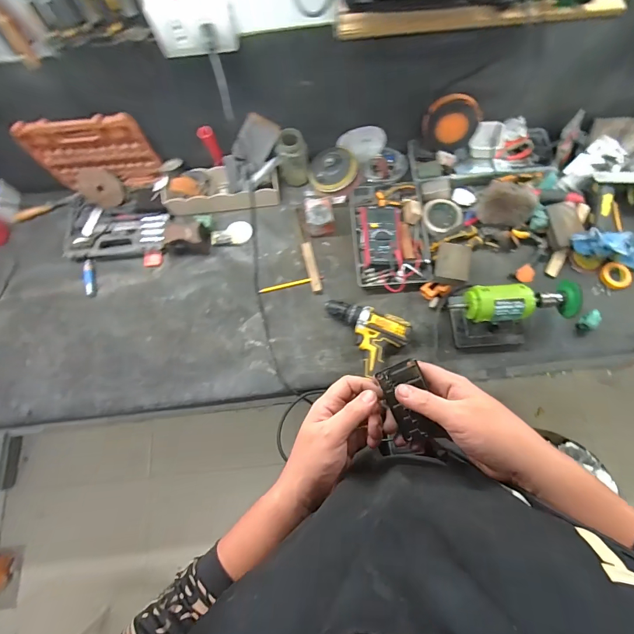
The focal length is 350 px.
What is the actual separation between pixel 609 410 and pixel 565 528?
1766 mm

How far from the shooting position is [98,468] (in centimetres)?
160.4

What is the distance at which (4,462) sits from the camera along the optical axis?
1.48 metres

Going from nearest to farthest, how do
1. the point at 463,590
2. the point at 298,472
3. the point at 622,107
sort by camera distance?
the point at 463,590 < the point at 298,472 < the point at 622,107

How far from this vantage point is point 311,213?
0.84 m

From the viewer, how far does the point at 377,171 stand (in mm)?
902

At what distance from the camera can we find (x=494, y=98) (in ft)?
2.69

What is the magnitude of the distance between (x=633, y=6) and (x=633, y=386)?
1.48 meters

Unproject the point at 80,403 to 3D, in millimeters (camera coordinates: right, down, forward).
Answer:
(-522, 192, 804)

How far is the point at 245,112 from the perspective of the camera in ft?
2.56

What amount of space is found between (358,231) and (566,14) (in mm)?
507

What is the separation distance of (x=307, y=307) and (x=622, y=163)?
0.85m

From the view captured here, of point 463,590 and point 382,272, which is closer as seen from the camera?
point 463,590

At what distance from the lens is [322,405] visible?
404 mm

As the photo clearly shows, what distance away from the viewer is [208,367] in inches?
31.84

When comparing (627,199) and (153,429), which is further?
(153,429)

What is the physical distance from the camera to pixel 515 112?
0.86 meters

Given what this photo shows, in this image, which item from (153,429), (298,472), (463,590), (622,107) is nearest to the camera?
(463,590)

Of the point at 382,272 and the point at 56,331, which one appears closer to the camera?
the point at 382,272

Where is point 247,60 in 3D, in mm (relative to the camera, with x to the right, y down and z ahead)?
(-135, -500, 705)

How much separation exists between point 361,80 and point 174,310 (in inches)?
26.13

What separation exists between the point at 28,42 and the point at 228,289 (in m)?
0.53

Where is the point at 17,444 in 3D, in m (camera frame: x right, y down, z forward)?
(-1.261, 0.540, 1.540)
